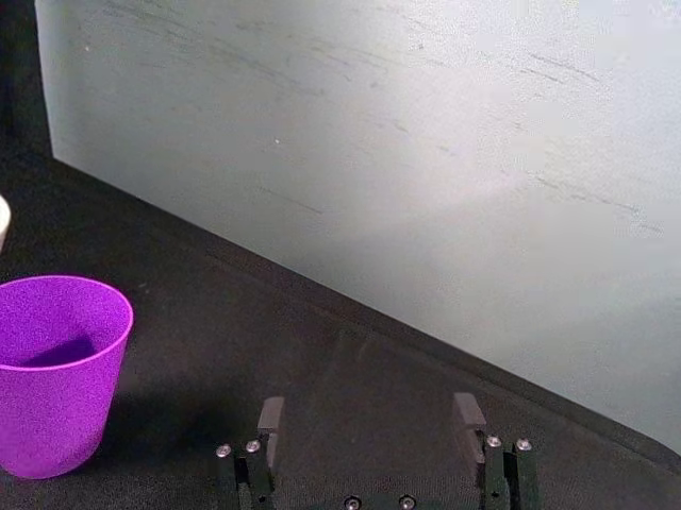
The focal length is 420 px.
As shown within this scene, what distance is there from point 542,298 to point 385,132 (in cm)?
36.3

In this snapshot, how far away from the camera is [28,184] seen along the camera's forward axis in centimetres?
43.0

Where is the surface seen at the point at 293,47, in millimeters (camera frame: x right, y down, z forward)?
(-73, -327, 653)

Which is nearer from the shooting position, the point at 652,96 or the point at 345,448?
the point at 345,448

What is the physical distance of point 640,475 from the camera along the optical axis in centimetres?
33.3

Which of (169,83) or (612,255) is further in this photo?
(169,83)

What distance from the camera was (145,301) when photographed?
0.340 metres

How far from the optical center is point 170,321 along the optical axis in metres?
0.331

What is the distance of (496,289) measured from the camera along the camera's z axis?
0.686 m

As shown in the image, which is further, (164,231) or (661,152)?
(661,152)

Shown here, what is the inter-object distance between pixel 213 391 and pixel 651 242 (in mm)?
618

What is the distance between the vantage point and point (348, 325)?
392 millimetres

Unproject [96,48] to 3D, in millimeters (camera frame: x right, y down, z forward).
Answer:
(-450, -384, 766)

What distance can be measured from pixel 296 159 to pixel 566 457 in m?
0.566

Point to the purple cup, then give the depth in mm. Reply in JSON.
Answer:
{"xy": [53, 373], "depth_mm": 157}

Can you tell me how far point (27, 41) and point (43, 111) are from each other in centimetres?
11.0

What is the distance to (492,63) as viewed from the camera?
0.576 meters

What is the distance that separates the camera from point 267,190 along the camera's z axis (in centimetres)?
75.5
